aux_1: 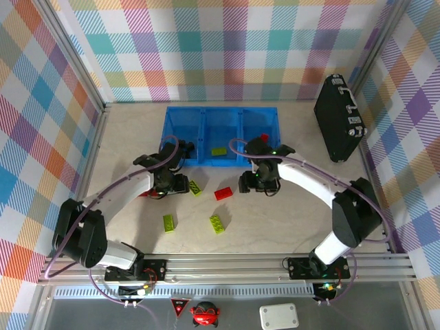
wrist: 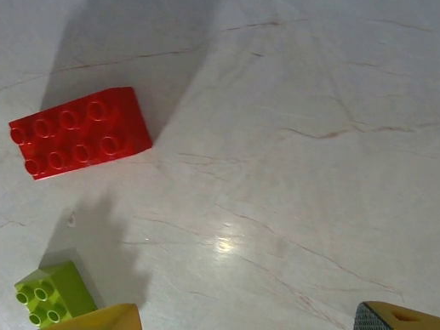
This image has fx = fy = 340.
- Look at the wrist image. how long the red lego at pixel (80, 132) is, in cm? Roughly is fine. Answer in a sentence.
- A ruler laid along the red lego at pixel (80, 132) would read about 7 cm.
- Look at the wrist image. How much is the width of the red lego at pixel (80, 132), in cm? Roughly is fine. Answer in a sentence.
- The width across the red lego at pixel (80, 132) works out to 3 cm.
